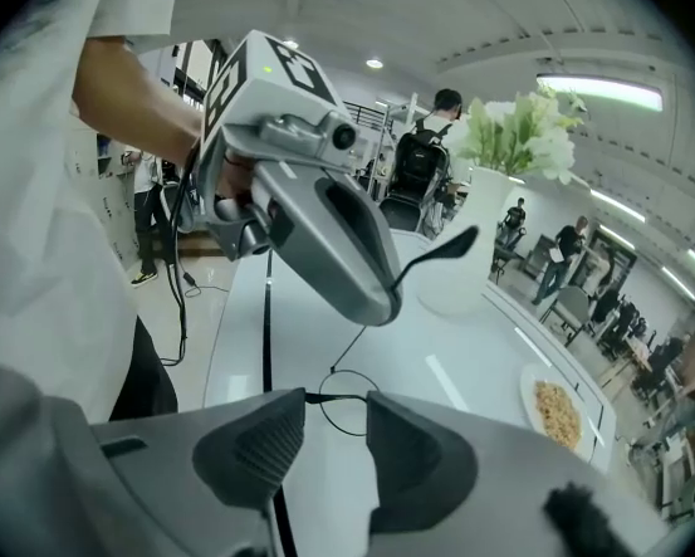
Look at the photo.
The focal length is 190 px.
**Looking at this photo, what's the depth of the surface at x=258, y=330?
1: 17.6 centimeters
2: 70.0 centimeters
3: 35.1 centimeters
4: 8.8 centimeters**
1

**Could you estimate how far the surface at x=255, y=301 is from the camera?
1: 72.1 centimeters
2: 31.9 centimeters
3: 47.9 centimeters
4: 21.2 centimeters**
4

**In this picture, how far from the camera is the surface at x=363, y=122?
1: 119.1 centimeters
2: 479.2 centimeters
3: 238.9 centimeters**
2

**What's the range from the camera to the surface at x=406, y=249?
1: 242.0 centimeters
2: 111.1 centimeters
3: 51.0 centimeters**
3

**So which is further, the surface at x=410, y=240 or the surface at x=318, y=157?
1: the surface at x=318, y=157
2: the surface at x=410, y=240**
2

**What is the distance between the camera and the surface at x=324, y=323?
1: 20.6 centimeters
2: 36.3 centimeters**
1

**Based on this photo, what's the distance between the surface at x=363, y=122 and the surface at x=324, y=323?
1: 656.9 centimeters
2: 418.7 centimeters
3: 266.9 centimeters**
1

